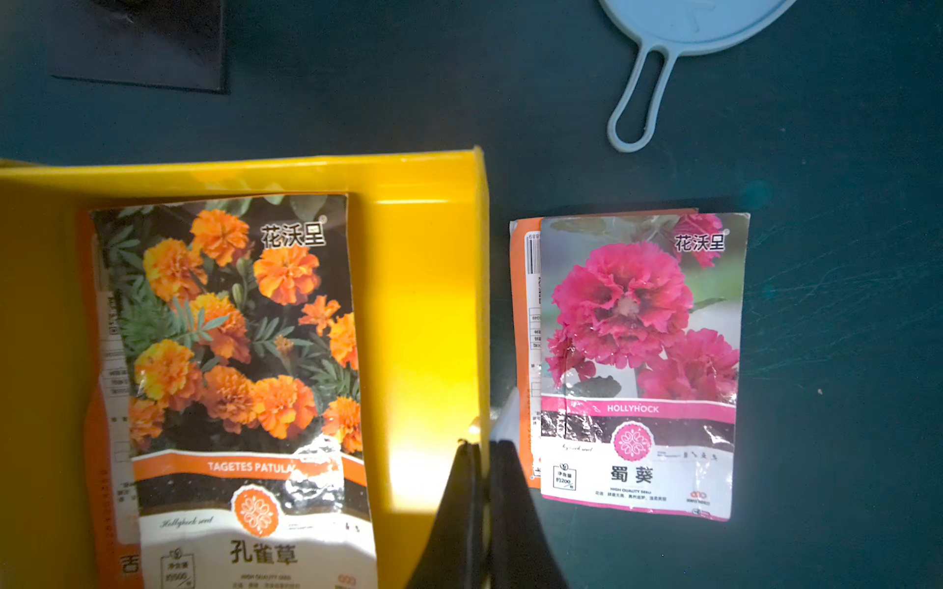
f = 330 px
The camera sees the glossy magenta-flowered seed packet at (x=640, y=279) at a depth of 19 cm.
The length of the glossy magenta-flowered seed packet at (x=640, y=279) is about 17 cm.
